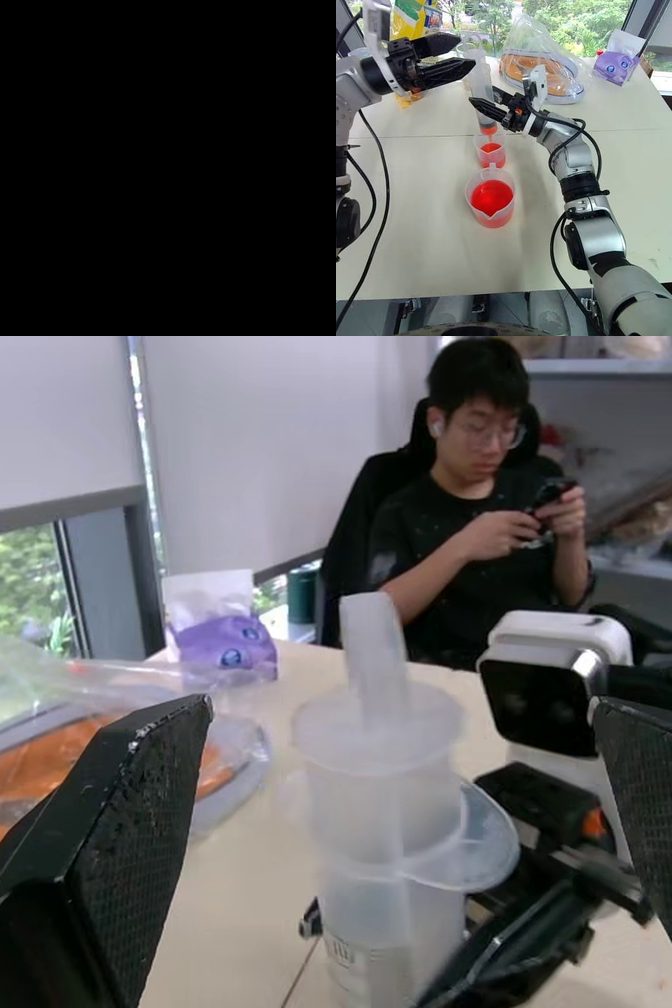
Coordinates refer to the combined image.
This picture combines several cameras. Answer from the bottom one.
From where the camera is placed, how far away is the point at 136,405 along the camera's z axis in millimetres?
828

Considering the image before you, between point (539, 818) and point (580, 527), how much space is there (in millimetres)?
899

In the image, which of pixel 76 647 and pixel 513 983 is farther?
pixel 76 647

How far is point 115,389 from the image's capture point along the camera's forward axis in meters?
0.796

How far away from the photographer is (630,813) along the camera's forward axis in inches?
3.54

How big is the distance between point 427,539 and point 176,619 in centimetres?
60.1

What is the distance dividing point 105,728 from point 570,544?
3.642 feet

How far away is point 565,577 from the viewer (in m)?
1.085

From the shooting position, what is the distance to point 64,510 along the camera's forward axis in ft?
2.502

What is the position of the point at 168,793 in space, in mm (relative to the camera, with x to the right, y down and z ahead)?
(-25, 18, 83)

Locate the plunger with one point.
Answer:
(374, 657)

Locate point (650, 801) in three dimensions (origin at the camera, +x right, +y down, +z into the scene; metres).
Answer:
(0.049, 0.020, 0.083)

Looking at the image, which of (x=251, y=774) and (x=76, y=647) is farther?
(x=76, y=647)

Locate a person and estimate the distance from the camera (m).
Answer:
[489, 517], 0.910 m

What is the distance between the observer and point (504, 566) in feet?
3.419

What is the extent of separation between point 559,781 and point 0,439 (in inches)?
29.90

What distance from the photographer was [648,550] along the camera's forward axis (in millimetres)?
1350

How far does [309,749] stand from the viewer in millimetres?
144

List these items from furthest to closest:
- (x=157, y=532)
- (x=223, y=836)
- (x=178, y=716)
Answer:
(x=157, y=532) → (x=223, y=836) → (x=178, y=716)
